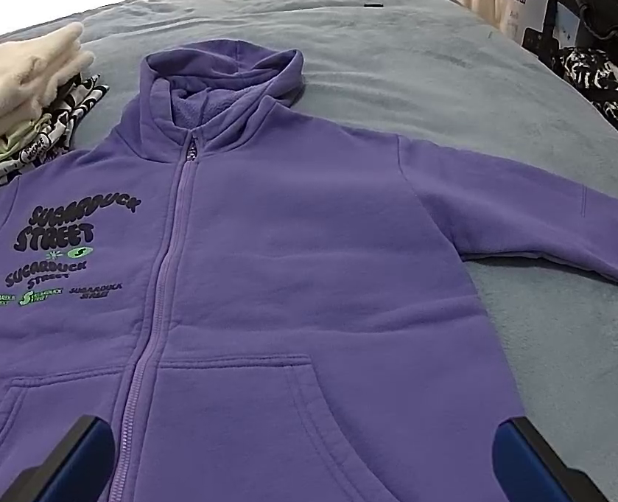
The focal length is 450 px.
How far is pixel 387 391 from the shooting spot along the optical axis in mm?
272

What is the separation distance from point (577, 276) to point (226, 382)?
11.99 inches

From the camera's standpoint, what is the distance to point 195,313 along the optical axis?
334 millimetres

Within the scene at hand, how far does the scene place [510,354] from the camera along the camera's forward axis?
0.980 feet

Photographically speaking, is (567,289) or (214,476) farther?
(567,289)

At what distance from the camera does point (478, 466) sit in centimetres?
22.3

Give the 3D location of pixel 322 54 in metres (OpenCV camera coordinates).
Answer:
(0.022, -0.326, 0.701)

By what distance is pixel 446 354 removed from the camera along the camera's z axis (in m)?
0.294

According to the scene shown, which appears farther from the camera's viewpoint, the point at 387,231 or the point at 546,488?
the point at 387,231

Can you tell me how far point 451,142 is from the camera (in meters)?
0.514

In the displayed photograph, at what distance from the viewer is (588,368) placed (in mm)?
280

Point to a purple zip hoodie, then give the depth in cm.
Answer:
(244,297), 34.5 cm

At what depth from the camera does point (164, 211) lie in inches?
17.00

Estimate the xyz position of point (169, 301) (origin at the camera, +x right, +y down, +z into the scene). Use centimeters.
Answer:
(-11.0, 3.8, 34.3)

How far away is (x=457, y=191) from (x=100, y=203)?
36.8cm

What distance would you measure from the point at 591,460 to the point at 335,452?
170 millimetres

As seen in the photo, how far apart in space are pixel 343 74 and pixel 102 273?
46.2 cm

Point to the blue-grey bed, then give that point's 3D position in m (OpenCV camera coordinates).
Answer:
(597, 371), at (0.215, 0.084, 0.277)

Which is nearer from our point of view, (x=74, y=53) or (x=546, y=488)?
(x=546, y=488)
